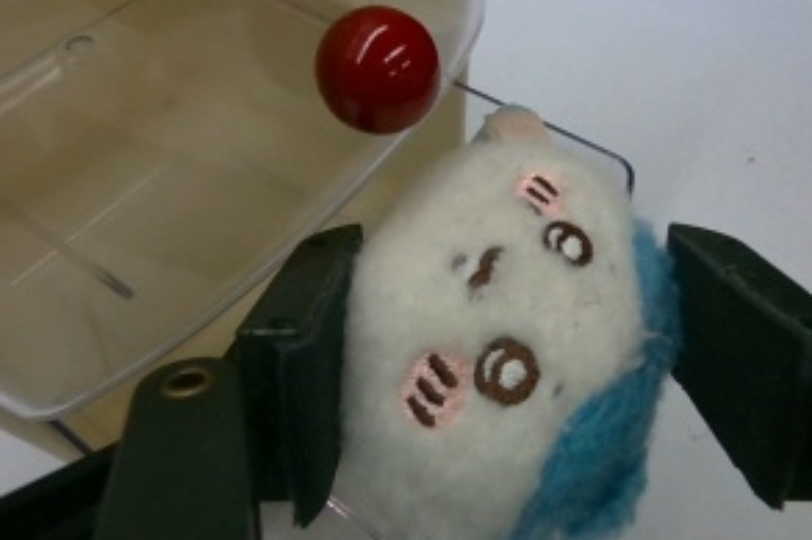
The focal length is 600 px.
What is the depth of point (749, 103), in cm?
29.1
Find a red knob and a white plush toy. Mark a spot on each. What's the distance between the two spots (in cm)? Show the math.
Red knob: pixel (381, 67), depth ≈ 7.8 cm
White plush toy: pixel (502, 353), depth ≈ 7.9 cm
Offset across the image ≈ 4.1 cm
Depth offset = 7.9 - 7.8 = 0.1 cm
Total distance = √(offset across the image² + depth offset²) = √(4.1² + 0.1²) = 4.1 cm
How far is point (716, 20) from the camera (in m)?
0.329
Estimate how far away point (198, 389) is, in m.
0.064
